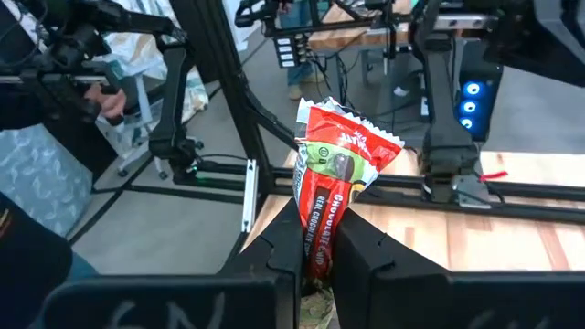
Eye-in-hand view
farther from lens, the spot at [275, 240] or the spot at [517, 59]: the spot at [517, 59]
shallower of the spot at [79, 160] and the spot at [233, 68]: the spot at [233, 68]
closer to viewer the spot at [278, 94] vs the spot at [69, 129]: the spot at [69, 129]
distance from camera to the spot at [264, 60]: 3.58 metres
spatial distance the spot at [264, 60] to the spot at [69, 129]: 2.18 metres
